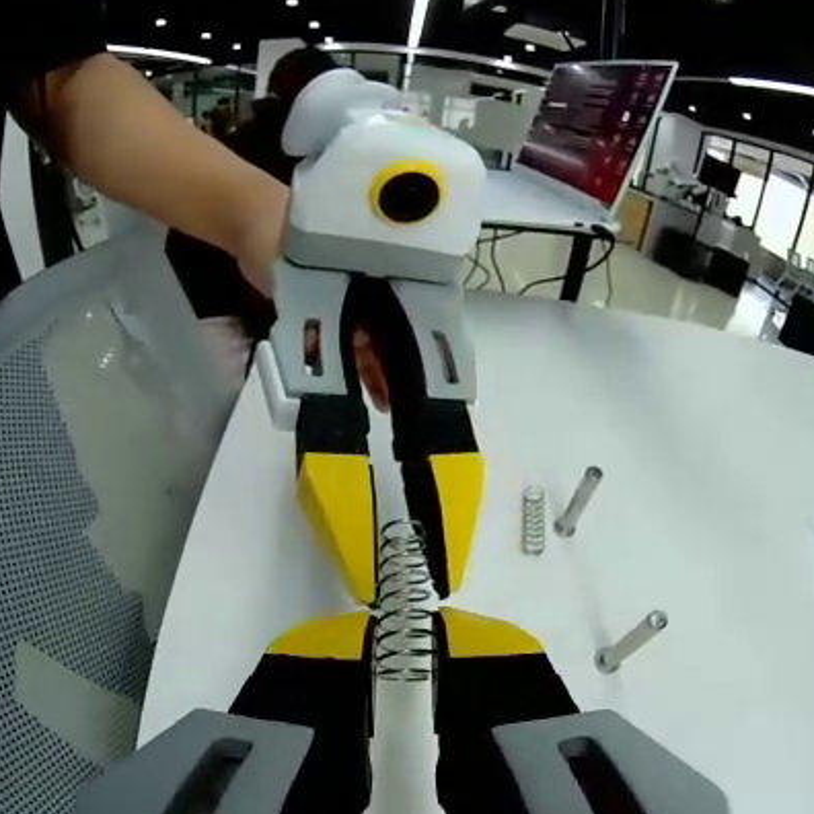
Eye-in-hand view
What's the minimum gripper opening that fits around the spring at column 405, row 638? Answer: 1.7cm
